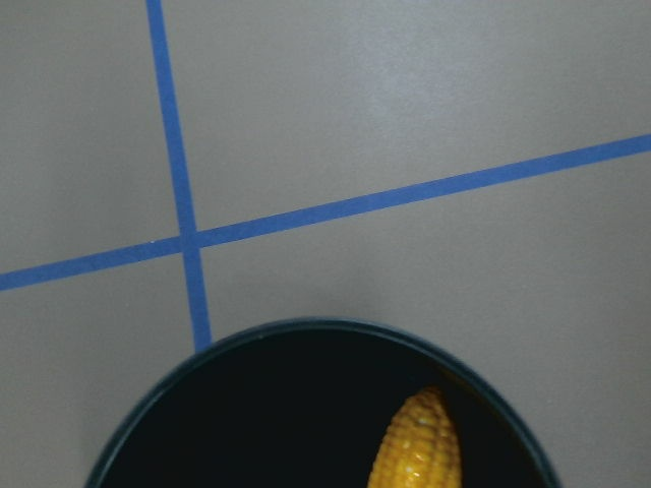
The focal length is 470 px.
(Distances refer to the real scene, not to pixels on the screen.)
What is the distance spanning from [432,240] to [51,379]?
0.225 meters

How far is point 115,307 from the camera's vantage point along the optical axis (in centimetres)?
26.5

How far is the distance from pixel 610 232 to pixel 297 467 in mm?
212

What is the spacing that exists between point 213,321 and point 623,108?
27.1cm

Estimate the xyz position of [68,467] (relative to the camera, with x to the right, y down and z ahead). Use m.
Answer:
(-0.136, 0.119, 0.247)

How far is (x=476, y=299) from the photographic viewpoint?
25.7 cm

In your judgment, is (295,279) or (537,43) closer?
(295,279)

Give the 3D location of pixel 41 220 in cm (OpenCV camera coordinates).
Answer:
(-16.9, -1.3, 27.9)

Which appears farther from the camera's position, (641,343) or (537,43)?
(537,43)

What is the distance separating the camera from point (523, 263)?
10.26 inches

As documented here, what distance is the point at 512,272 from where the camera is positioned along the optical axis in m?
0.260

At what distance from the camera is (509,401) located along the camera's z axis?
24.5 cm

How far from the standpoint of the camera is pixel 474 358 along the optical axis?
0.822 feet

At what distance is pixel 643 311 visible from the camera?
25.2cm

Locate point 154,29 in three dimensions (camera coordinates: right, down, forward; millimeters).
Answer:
(-111, -138, 304)

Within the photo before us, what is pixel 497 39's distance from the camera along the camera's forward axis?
0.292 metres

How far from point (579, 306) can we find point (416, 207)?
103mm

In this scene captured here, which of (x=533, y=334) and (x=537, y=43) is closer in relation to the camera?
(x=533, y=334)

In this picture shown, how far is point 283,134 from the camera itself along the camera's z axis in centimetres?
28.4

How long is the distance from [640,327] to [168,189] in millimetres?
275

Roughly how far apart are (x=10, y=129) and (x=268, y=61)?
16.7 cm
